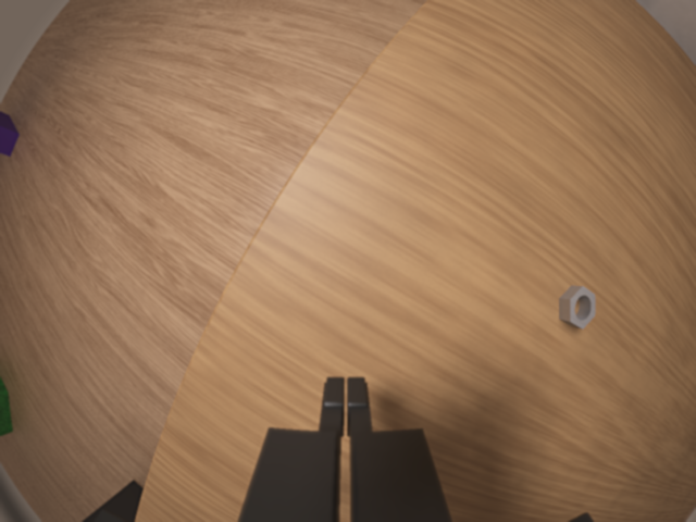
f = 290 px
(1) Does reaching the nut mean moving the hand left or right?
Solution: right
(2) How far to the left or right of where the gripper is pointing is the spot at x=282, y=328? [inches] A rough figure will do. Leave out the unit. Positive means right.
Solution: -1
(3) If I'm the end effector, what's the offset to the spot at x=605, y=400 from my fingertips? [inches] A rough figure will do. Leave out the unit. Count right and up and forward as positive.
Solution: (6, -2, 1)
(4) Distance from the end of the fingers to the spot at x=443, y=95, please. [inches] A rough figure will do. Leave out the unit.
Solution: 6
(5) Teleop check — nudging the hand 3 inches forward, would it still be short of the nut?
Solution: nope
